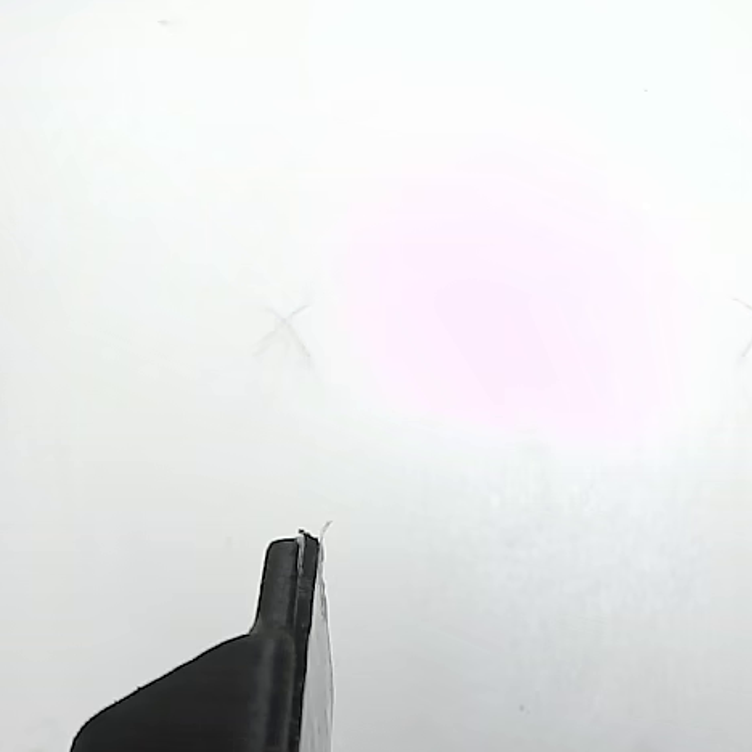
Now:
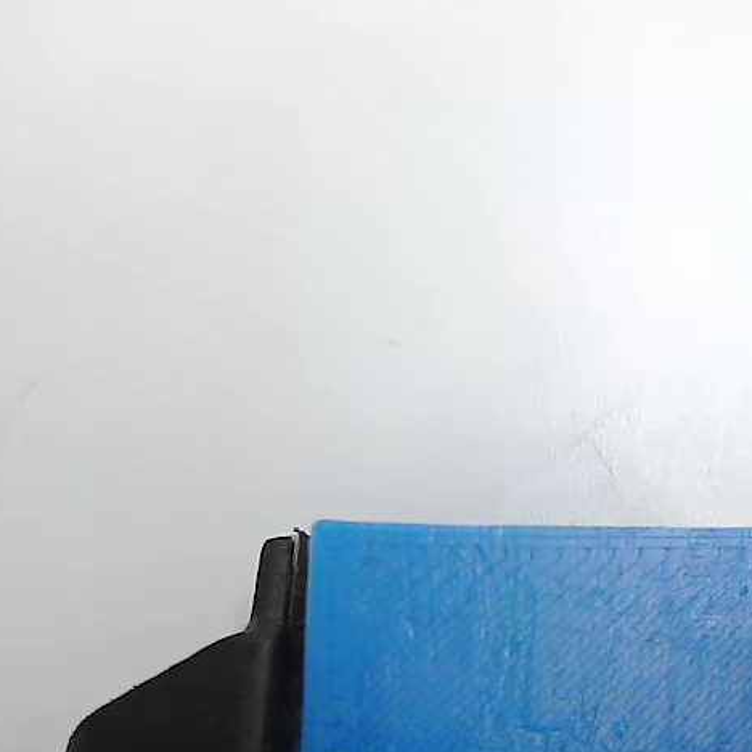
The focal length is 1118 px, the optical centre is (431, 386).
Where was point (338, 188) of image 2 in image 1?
out of view
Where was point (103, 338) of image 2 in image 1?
out of view
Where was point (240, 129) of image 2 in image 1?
out of view
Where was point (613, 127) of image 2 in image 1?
out of view
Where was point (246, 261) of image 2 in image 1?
out of view
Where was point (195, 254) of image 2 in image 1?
out of view
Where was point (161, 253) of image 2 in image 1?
out of view
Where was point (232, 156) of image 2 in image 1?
out of view
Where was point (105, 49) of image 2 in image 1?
out of view
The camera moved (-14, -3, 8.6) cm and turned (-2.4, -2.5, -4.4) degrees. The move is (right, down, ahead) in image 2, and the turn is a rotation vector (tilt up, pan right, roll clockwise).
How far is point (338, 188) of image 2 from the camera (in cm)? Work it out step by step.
Match in image 1: out of view, so can't triangulate
Estimated depth ≈ 19.7 cm
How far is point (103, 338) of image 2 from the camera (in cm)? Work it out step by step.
Match in image 1: out of view, so can't triangulate
Estimated depth ≈ 18.6 cm
